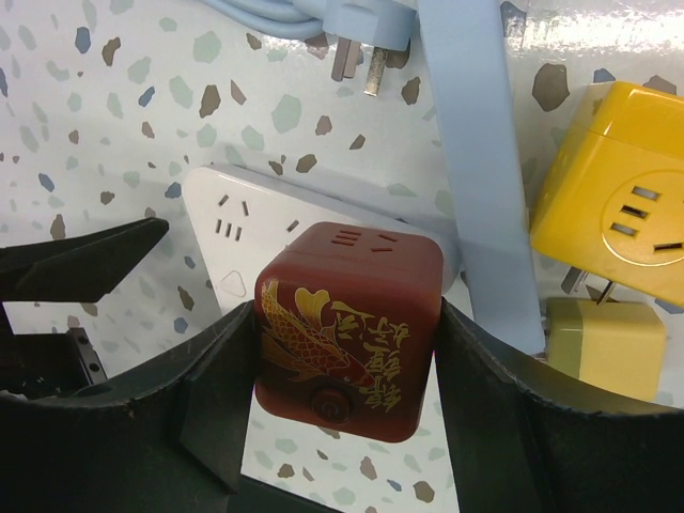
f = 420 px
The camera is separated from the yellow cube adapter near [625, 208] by 135 mm.
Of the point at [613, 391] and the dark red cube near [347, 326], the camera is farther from the point at [613, 391].
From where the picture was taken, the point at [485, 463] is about 90 mm away.
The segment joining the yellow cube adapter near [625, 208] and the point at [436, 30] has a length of 88 mm.
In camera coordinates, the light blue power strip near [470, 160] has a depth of 160 mm.
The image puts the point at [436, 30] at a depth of 148 mm.
